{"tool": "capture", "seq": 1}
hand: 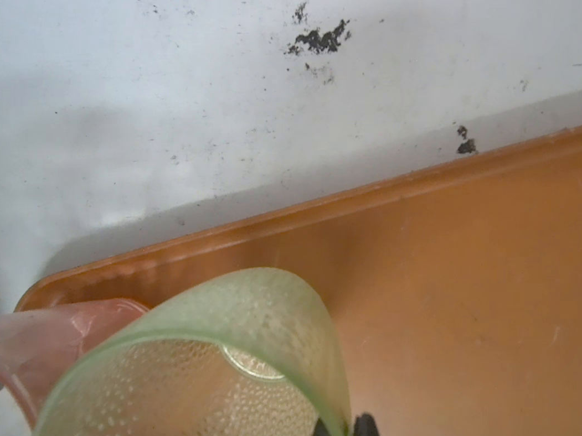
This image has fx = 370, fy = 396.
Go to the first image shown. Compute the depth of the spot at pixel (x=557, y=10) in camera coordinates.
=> The camera is 14.2 cm from the spot at pixel (x=557, y=10).
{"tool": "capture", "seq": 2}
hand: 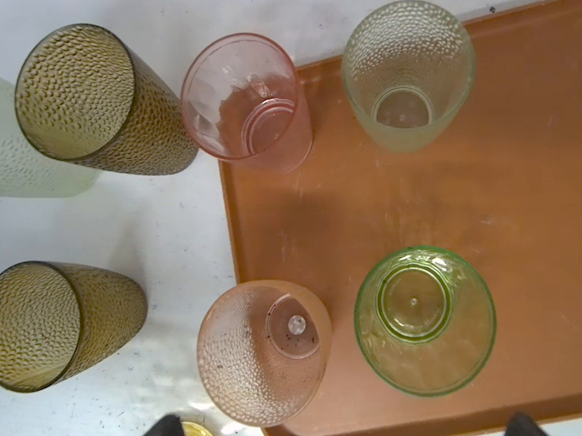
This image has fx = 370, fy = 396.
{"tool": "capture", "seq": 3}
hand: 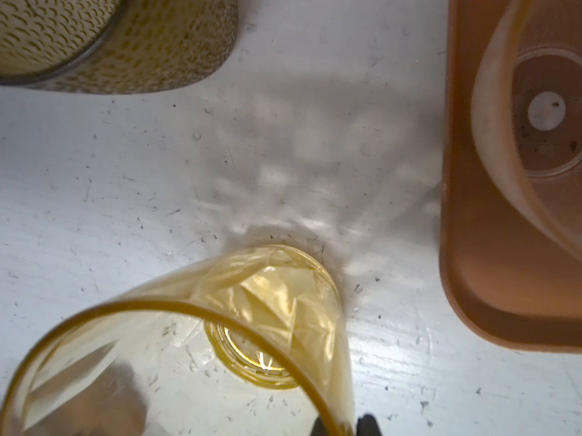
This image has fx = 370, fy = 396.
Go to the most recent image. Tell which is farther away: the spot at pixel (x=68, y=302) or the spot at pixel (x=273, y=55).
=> My answer is the spot at pixel (x=68, y=302).
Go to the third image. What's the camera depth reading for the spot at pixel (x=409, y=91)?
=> 14.5 cm, roughly.
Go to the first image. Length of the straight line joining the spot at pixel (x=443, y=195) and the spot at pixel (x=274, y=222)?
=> Just about 7.5 cm.
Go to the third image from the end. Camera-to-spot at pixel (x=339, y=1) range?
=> Around 16.5 cm.
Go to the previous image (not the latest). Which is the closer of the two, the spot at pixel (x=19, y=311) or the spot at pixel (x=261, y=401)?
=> The spot at pixel (x=261, y=401) sits closer.
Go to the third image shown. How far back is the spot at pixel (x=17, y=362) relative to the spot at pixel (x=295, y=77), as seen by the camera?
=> My estimate is 5.8 cm.
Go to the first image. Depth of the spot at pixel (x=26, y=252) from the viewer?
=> Its depth is about 20.9 cm.
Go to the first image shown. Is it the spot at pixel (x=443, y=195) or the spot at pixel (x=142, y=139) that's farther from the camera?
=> It's the spot at pixel (x=142, y=139).
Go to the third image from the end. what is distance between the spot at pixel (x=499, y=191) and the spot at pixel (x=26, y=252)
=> I get 22.9 cm.
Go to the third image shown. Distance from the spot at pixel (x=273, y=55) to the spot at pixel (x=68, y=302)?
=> ~14.8 cm
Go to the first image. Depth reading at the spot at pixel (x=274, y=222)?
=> Depth: 17.1 cm.
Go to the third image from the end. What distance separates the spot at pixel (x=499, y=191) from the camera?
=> Approximately 14.8 cm.
